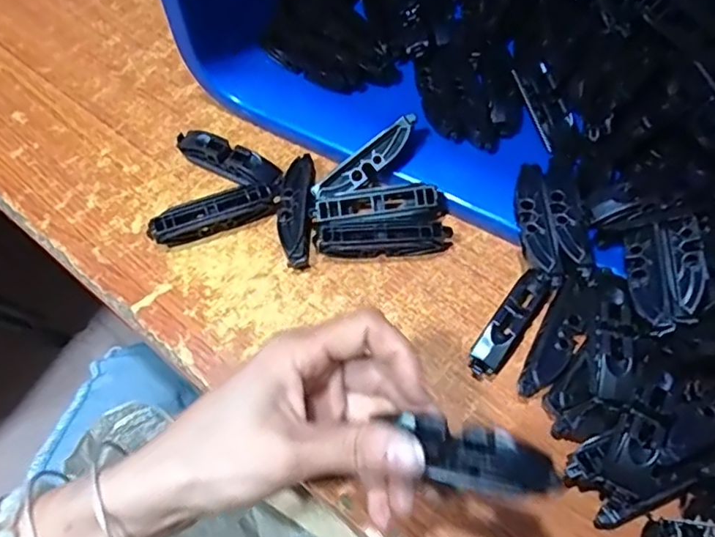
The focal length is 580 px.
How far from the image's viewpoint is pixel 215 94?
1.330 ft

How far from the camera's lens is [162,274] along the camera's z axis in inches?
14.11

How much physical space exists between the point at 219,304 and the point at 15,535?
154mm

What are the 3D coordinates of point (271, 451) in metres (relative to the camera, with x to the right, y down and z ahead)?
(-0.032, 0.068, 0.217)

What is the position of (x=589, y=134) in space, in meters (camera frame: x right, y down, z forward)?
(0.141, -0.081, 0.355)

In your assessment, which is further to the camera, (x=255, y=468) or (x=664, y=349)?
(x=664, y=349)

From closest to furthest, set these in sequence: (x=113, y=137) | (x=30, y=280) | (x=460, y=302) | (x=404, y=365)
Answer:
(x=404, y=365), (x=460, y=302), (x=113, y=137), (x=30, y=280)

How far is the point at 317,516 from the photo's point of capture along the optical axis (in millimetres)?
393

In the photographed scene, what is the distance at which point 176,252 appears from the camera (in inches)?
14.46

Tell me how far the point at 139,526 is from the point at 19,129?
0.312 m

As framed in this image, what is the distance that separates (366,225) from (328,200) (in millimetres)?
29

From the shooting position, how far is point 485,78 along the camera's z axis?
398 millimetres

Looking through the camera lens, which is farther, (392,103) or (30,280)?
(30,280)

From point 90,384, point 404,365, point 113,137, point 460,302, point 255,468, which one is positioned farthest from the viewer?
point 90,384

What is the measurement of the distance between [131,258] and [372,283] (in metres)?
0.152

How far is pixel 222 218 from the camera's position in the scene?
0.363 metres

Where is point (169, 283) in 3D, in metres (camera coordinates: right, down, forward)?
(-0.115, 0.009, 0.355)

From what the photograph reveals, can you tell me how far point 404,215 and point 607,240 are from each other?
0.392ft

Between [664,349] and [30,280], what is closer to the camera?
[664,349]

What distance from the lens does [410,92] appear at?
40.9 cm

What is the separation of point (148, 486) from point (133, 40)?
366 millimetres

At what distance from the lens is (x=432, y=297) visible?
35.2 cm

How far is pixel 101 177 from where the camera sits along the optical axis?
15.49 inches
